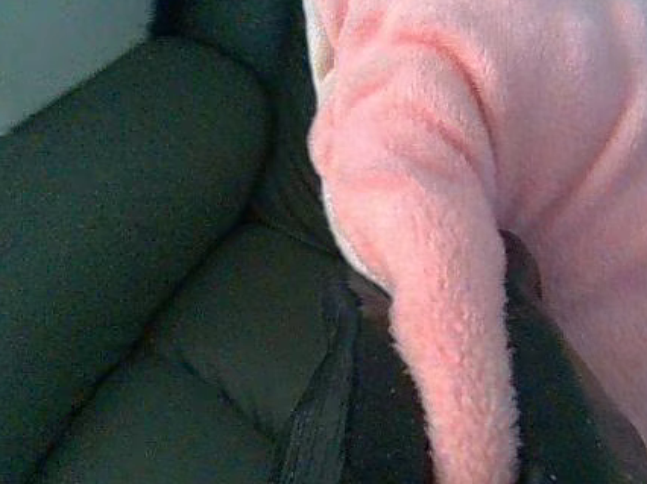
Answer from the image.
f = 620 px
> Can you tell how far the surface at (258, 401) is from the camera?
Somewhere near 46.7 centimeters.
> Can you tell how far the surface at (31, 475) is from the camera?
Somewhere near 36.3 centimeters.
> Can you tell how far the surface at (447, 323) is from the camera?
Somewhere near 6.2 centimeters.
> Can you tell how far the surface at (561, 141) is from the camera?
Somewhere near 10.0 centimeters.
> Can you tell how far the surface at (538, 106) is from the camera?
Somewhere near 9.8 centimeters.
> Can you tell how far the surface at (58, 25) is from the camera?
Somewhere near 45.2 centimeters.
